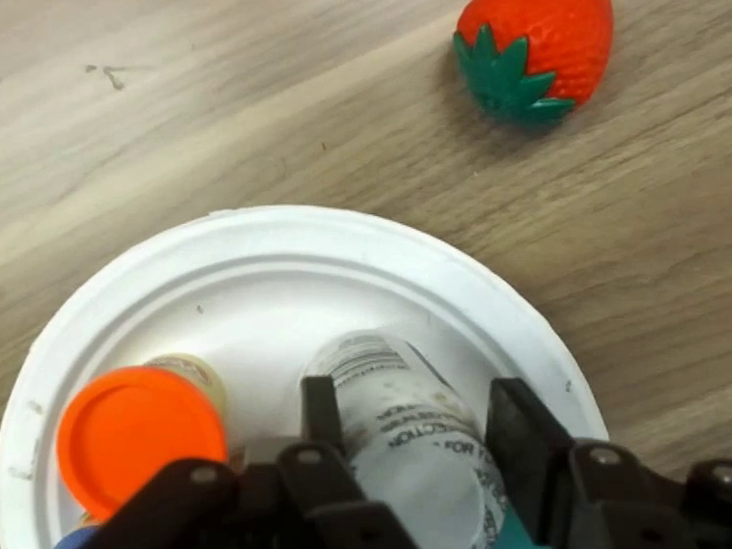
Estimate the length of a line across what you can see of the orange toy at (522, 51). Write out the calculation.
Actual size ~ 4.3 cm
Edge pixels: (453, 51), (609, 51)
Size in the image = 609 - 453 = 156 px
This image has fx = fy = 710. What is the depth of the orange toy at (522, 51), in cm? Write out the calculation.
Depth = focal length * actual size / size in the image = 710 * 4.3 / 156 = 19.6 cm
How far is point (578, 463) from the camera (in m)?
0.12
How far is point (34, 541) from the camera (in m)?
0.26
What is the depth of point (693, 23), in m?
0.23
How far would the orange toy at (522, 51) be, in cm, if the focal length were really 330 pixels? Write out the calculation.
Depth = focal length * actual size / size in the image = 330 * 4.3 / 156 = 9.1 cm
